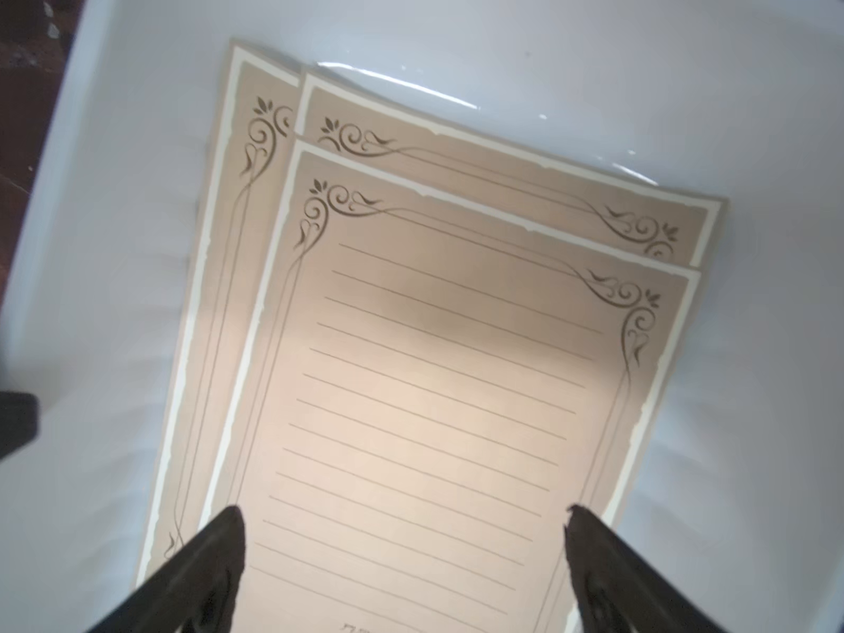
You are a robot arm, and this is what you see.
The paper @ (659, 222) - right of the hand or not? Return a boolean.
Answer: true
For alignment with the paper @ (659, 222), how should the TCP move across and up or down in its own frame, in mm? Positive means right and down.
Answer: (108, -54)
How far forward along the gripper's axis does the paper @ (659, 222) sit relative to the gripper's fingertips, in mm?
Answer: 92
